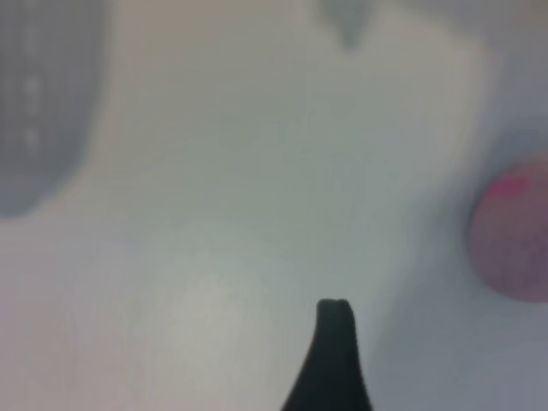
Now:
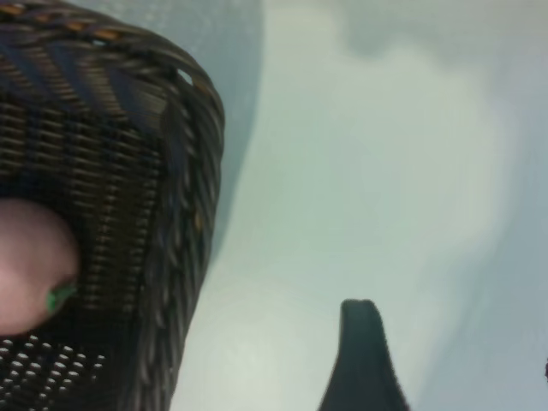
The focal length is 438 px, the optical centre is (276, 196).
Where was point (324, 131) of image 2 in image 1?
[311, 125]
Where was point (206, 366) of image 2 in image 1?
[173, 367]
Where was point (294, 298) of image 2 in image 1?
[270, 302]
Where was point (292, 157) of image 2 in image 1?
[275, 152]
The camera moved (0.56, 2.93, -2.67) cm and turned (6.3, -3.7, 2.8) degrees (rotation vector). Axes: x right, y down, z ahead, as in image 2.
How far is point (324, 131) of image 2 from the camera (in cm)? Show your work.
In image 1: (311, 125)
Lens distortion: small
Without the rotation = (311, 125) rotated by (-6.3, 3.7, -2.8) degrees = (337, 171)
Parallax in y = 171 − 131 = 40 px
Pixels from centre = 171 − 196 = -25 px
Depth = (focal length × move down − pixels from centre × move ahead) / parallax = (438 × 2.93 − (-25) × (-2.67)) / 40 = (1283.34 − 66.75) / 40 = 1216.59 / 40 = 30.4 cm
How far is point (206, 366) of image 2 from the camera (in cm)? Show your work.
In image 1: (173, 367)
Lens distortion: small
Without the rotation = (173, 367) rotated by (-6.3, 3.7, -2.8) degrees = (208, 427)
Parallax in y = 427 − 366 = 61 px
Pixels from centre = 427 − 196 = 231 px
Depth = (focal length × move down − pixels from centre × move ahead) / parallax = (438 × 2.93 − 231 × (-2.67)) / 61 = (1283.34 − (-616.77)) / 61 = 1900.11 / 61 = 31.1 cm
